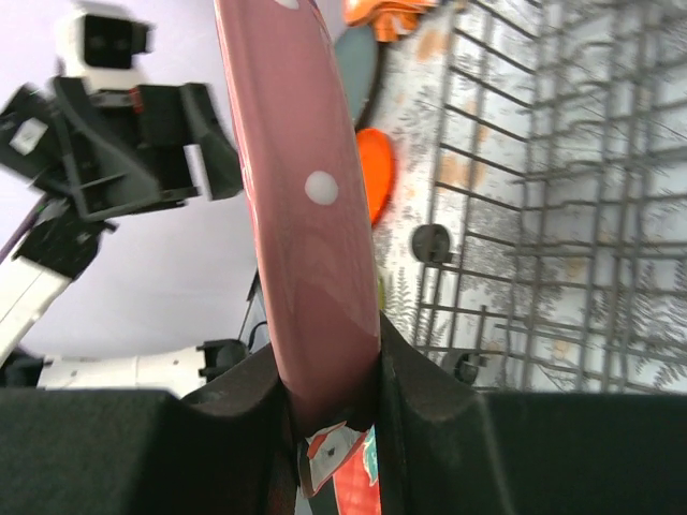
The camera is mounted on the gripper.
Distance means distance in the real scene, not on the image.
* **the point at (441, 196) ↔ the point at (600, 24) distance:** 19.0 cm
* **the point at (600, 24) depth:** 30.7 cm
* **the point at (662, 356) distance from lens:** 24.0 cm
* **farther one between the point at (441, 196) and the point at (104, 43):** the point at (441, 196)
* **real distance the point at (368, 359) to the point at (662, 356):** 22.9 cm
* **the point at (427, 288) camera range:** 43.2 cm
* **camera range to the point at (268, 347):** 10.3 cm
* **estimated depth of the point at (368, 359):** 9.9 cm
